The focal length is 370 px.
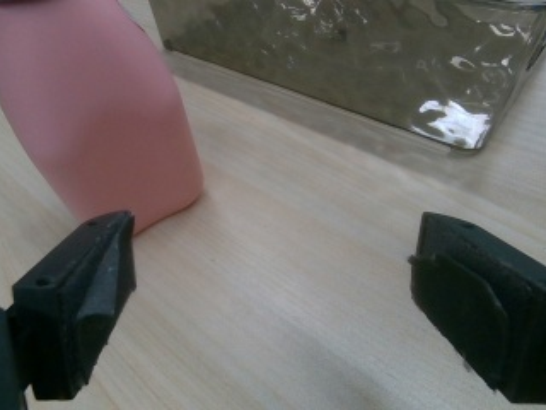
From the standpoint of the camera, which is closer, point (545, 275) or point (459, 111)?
point (545, 275)

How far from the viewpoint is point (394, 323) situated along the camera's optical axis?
0.154 metres

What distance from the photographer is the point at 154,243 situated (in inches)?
7.30

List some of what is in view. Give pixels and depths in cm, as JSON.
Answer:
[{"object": "bin", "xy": [364, 58], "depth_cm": 20.3}, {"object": "bottle", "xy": [94, 110], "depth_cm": 13.2}]

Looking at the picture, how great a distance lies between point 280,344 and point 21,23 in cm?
14.8

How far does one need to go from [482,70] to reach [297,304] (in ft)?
0.434

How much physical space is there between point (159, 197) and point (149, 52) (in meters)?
0.068

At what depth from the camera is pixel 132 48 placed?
5.20 inches

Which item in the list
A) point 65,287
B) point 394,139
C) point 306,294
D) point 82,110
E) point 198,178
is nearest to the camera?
point 65,287

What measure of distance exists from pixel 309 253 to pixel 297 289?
0.019 meters

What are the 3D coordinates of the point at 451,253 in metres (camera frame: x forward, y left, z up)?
(0.087, -0.040, -0.011)

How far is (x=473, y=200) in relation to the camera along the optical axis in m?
0.191

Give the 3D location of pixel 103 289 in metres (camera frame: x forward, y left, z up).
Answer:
(0.075, 0.036, -0.018)

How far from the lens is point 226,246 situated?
0.181 m

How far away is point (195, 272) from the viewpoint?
173mm

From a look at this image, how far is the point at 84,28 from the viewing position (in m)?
0.120

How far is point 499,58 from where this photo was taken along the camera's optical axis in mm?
166

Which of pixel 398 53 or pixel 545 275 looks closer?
pixel 545 275
